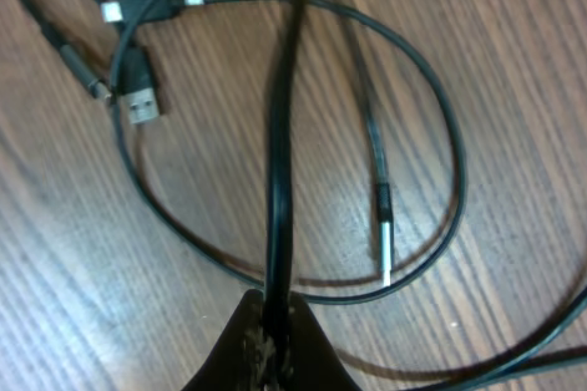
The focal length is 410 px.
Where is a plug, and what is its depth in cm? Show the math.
Location: (136, 86)
Edges: (130, 45), (142, 122)
Size in the image = sqrt((142 - 130)^2 + (122 - 45)^2) = 78 px
True size ≈ 3.2 cm
Distance = focal length * true size / size in the image = 410 * 3.2 / 78 = 16.8 cm
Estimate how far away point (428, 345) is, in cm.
18.2
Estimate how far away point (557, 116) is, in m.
0.173
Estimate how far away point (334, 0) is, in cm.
16.9
